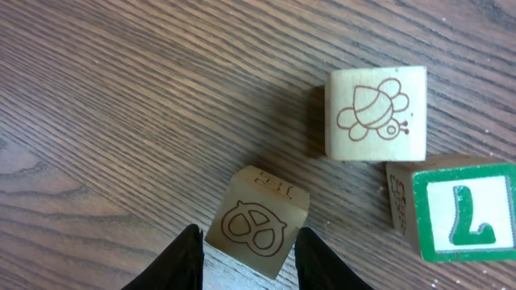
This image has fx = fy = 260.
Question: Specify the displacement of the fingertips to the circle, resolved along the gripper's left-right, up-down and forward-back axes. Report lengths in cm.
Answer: right by 4.3, up by 4.1, forward by 0.5

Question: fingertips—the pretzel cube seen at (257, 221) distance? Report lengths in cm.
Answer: 1.0

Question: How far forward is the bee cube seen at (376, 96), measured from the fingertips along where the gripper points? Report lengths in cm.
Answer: 1.0

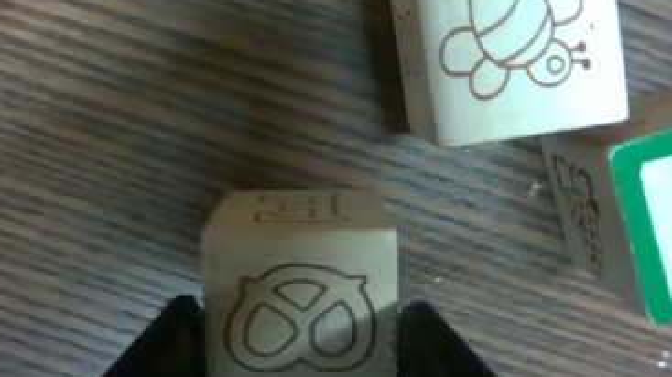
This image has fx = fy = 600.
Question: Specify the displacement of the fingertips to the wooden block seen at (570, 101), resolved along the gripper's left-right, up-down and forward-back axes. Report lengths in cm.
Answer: right by 3.8, up by 3.6, forward by 0.9

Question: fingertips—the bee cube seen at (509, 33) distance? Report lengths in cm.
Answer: 5.5

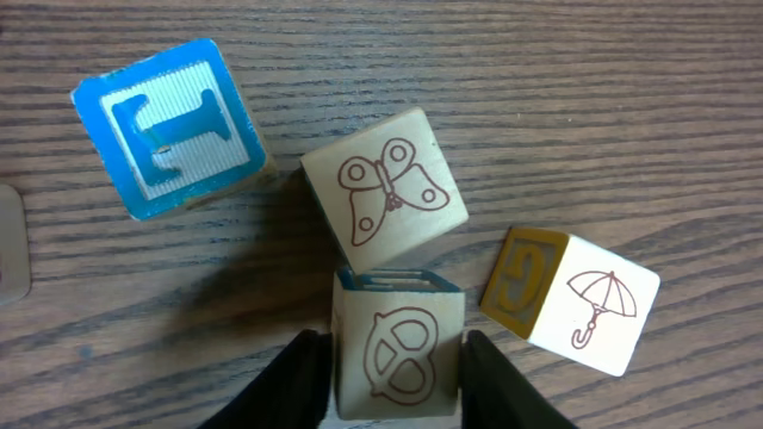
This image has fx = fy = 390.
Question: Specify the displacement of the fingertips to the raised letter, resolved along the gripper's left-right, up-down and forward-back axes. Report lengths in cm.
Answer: left by 4.3, up by 5.4, forward by 0.7

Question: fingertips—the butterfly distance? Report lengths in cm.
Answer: 3.9

